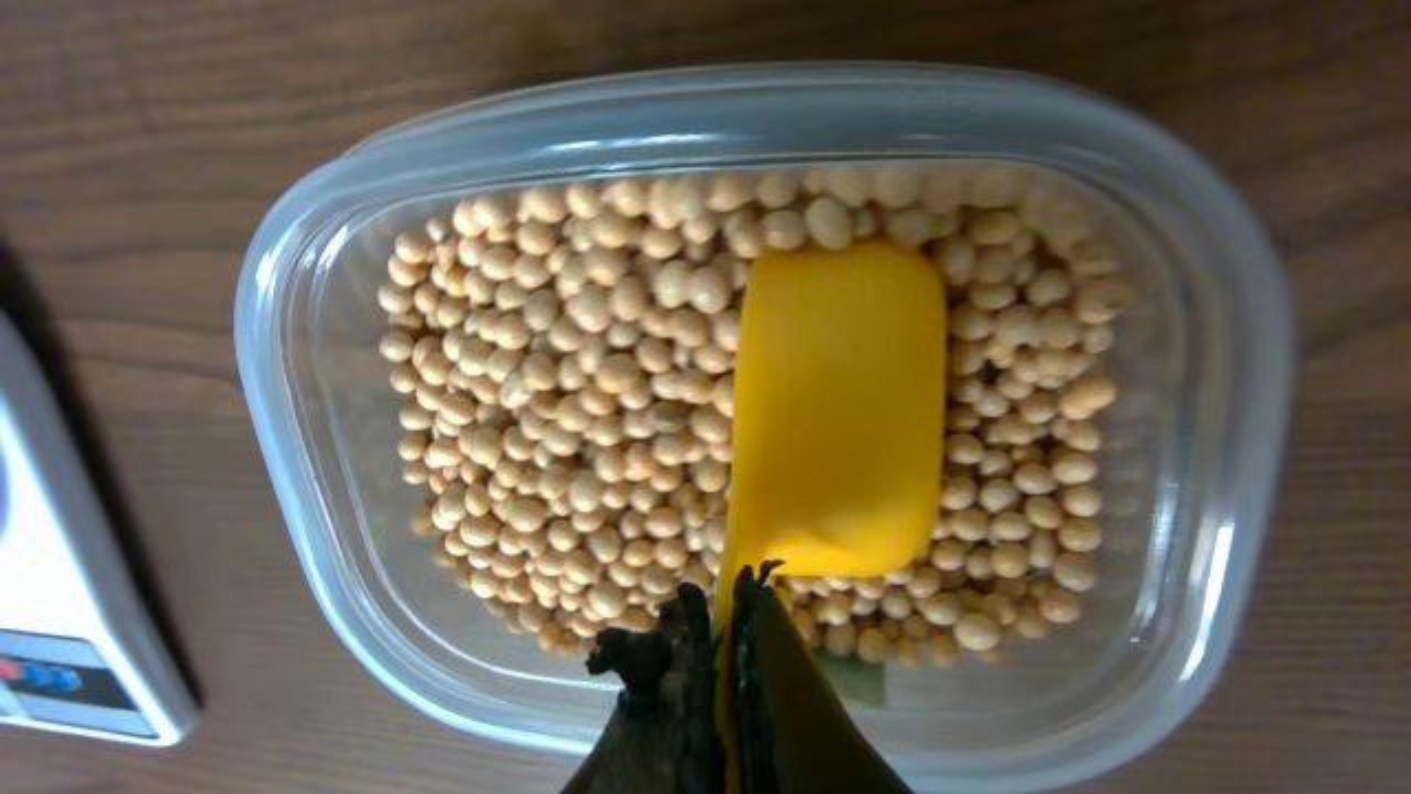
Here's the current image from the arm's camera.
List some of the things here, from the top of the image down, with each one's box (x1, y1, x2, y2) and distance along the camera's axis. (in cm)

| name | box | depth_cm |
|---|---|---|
| clear plastic container | [236, 64, 1292, 792] | 9.9 |
| white digital scale | [0, 313, 196, 745] | 25.4 |

